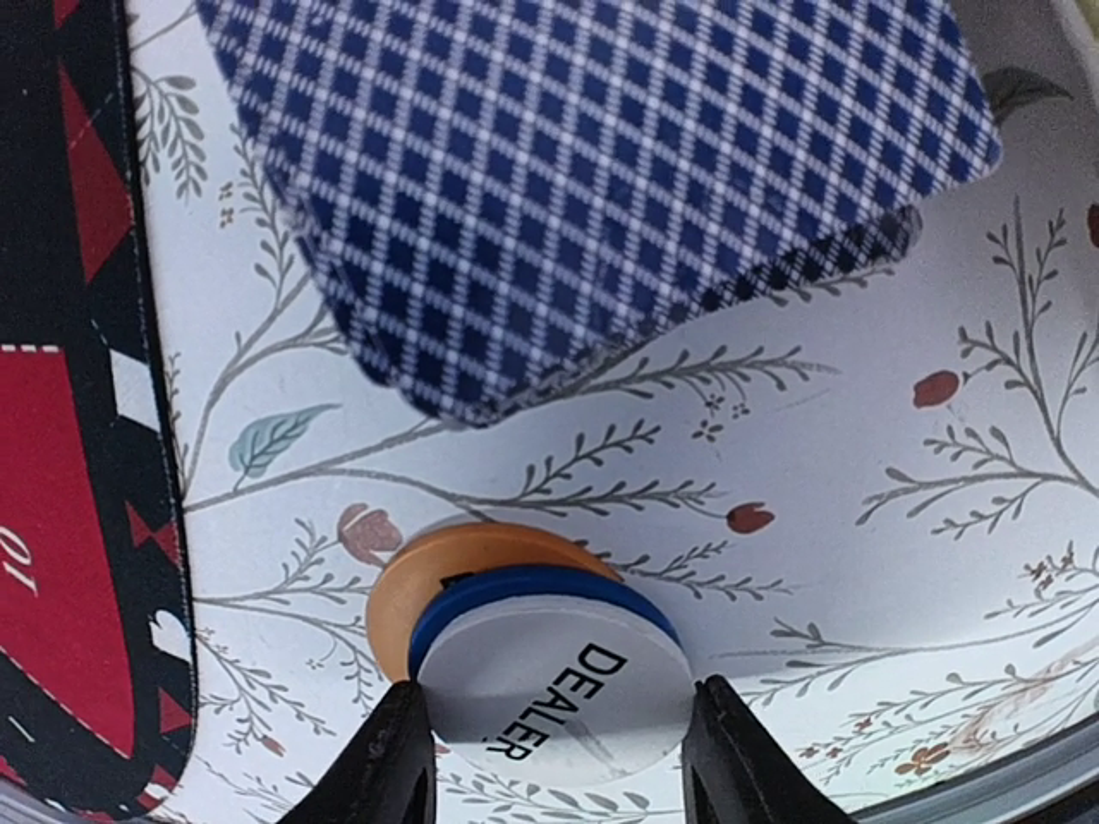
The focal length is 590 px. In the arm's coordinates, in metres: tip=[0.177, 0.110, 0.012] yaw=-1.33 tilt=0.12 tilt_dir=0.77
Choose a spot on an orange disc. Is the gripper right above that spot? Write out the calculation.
Orange disc: pixel (449, 553)
Where the gripper would land: (560, 707)
Error right in the image ≈ -0.017 m
Error up in the image ≈ 0.029 m
Image right, in the arm's axes = (cos(yaw), sin(yaw)) = (cos(-1.33), sin(-1.33)) = (0.238, -0.971)
Image up, in the arm's axes = (-sin(yaw), cos(yaw)) = (0.971, 0.238)
Move = error right × image right + error up × image up = -0.017 × (0.238, -0.971) + 0.029 × (0.971, 0.238) = (0.024, 0.023) m
Target = tip + move = (0.177, 0.110) + (0.024, 0.023) = (0.201, 0.133) m
Distance to move = √(0.024² + 0.023²) = 0.033 m
Lined up (within 0.02 m)? 0.033 ≥ 0.02, so no
